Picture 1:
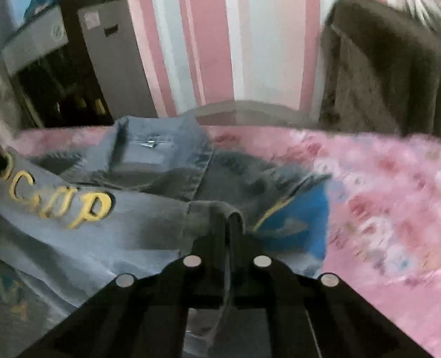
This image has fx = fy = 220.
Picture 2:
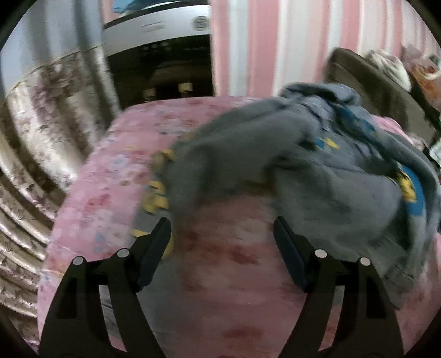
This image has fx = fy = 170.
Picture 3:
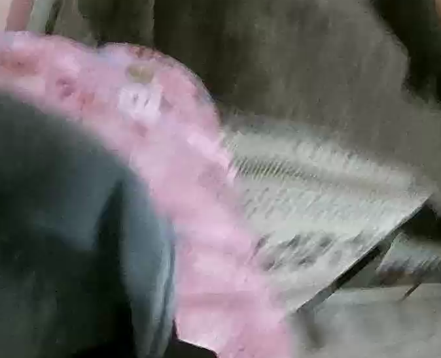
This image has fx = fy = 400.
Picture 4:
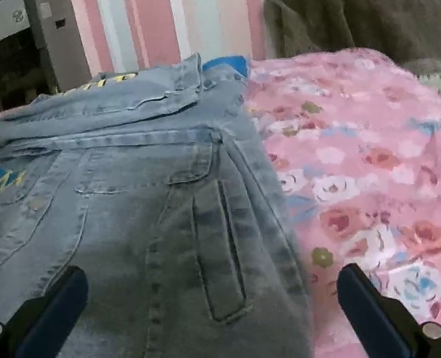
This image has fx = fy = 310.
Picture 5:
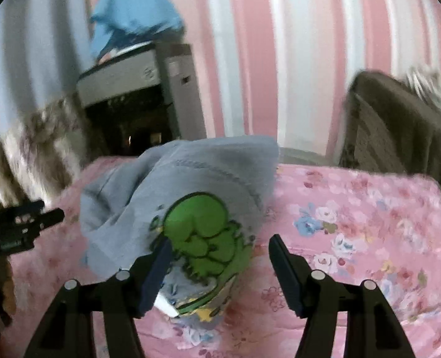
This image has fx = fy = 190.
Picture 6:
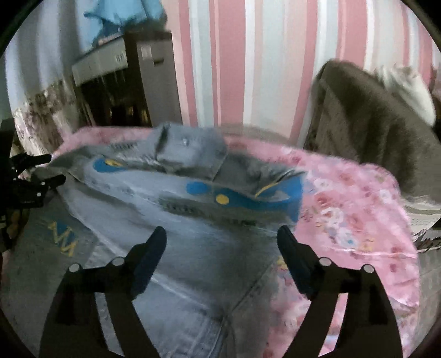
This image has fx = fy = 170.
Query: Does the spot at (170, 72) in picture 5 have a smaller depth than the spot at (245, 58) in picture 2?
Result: yes
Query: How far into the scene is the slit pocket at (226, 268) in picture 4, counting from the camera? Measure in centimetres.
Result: 14.5
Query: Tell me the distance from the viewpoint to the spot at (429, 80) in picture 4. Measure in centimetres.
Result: 52.0
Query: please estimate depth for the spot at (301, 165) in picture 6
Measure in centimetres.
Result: 27.7
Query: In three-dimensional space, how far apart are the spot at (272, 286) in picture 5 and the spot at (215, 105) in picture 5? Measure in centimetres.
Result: 76.2
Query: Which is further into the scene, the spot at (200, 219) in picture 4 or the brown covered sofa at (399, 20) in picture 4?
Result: brown covered sofa at (399, 20) in picture 4
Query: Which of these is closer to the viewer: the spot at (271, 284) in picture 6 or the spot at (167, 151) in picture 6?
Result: spot at (271, 284) in picture 6
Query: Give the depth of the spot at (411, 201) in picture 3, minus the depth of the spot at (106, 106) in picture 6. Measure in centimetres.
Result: 22.8
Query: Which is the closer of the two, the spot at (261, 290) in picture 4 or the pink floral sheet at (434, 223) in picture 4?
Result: spot at (261, 290) in picture 4
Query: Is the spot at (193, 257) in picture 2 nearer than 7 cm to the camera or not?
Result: no
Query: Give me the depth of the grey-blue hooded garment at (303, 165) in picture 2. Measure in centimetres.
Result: 18.6
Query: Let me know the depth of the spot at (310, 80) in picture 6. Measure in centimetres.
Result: 54.5
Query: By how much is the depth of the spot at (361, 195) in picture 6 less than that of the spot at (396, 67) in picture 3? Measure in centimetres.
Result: 25.3
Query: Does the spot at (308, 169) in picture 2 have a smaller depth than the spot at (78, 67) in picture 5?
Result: yes
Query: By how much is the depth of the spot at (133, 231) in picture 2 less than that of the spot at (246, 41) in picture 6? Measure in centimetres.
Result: 35.8
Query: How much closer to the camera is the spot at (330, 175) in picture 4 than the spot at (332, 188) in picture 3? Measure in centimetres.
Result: 39.5
